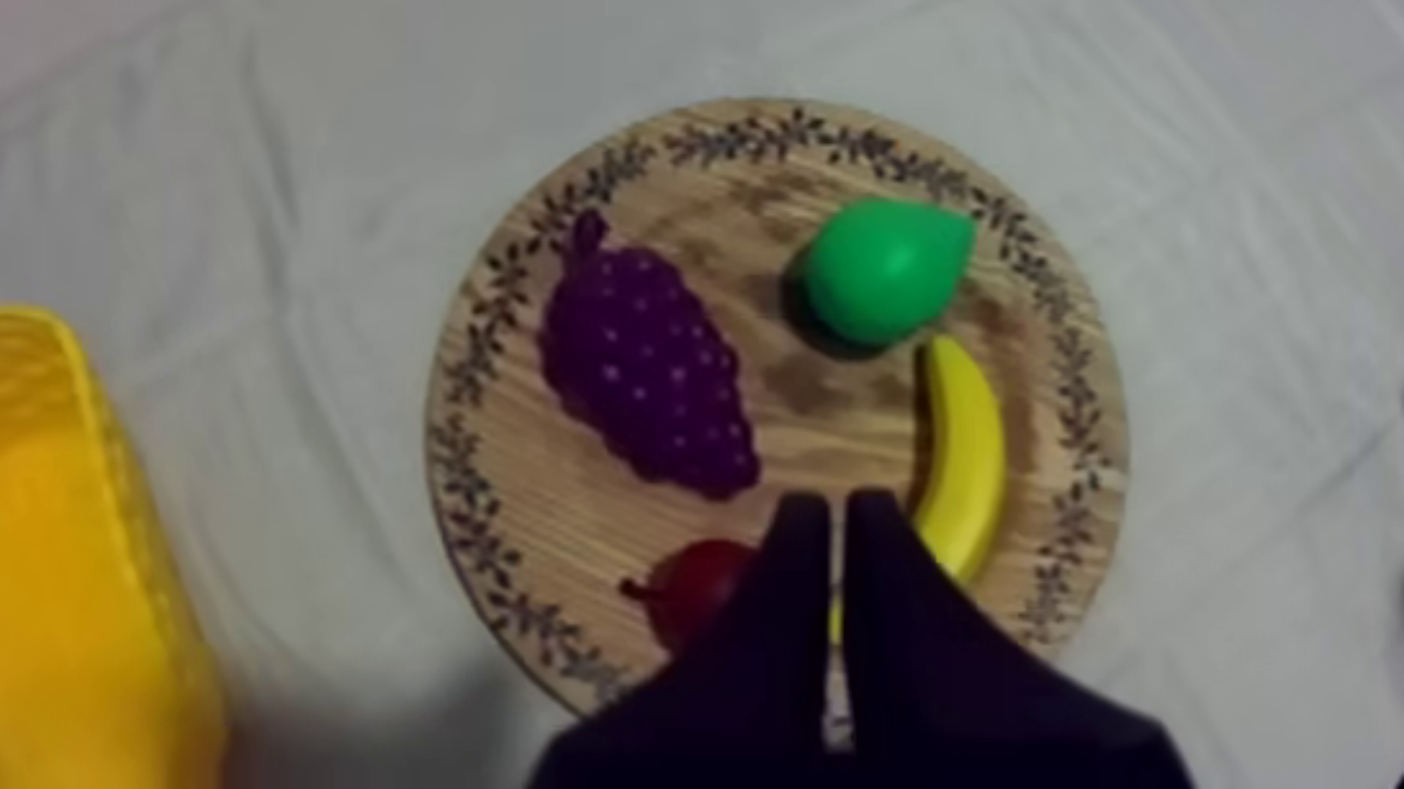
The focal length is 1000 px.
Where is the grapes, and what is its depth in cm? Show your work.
Pixel: (646, 373)
Edge pixels: (558, 281), (760, 467)
Size in pixels = √((760 - 558)² + (467 - 281)²) = 275 px
Physical size ≈ 11.8 cm
Depth = focal length × physical size / size in pixels = 1000 × 11.8 / 275 = 42.9 cm
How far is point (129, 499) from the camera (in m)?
0.302
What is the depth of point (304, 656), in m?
0.378
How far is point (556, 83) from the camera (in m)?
0.501
